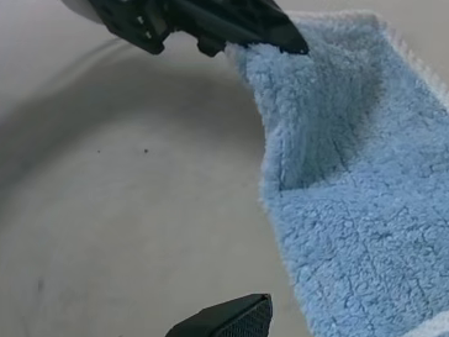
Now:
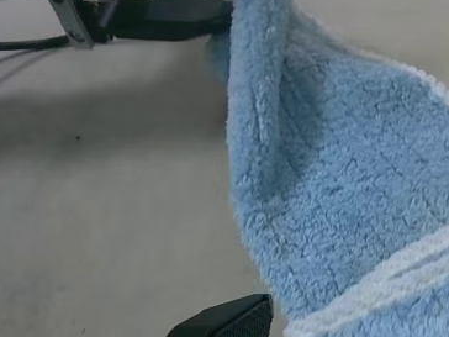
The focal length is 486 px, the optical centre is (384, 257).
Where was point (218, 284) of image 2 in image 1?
hidden
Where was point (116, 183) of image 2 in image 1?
[169, 196]
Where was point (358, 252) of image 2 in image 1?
[401, 307]
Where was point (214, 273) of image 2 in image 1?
hidden
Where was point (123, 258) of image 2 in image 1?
[169, 275]
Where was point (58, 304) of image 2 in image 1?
[102, 312]
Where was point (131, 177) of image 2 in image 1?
[184, 192]
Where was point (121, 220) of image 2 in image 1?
[171, 235]
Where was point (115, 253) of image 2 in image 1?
[161, 269]
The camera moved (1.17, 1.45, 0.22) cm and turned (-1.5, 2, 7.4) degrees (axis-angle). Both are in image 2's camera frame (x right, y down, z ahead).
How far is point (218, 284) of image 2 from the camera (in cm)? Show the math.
Match in image 1: hidden, so can't triangulate
Depth ≈ 19.2 cm
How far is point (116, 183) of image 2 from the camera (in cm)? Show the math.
Match in image 1: (169, 196)
Lens distortion: small
Without the rotation = (169, 196) rotated by (1.5, -2, -7.4) degrees = (141, 212)
Parallax in y = 212 - 183 = 29 px
Pixels from centre = 212 - 257 = -45 px
Depth = (focal length × move down - pixels from centre × move ahead) / parallax = (486 × 1.45 - (-45) × 0.22) / 29 = (704.7 - (-9.9)) / 29 = 714.6 / 29 = 24.6 cm
